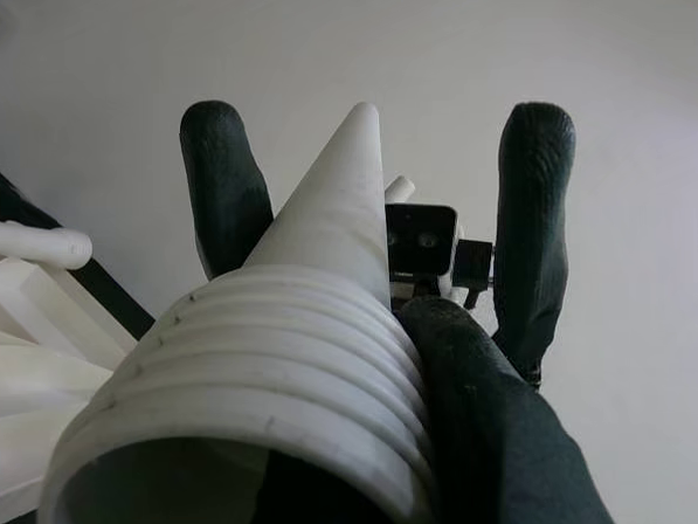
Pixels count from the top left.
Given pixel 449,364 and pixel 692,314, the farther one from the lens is pixel 692,314.
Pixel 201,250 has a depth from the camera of 4.8 inches.
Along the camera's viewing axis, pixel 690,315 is 24.3 inches out.
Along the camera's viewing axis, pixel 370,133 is 6.1 inches out.
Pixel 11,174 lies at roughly 29.8 inches from the camera.
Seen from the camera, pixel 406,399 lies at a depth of 2.5 inches.
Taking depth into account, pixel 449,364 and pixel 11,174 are 35.0 inches apart.
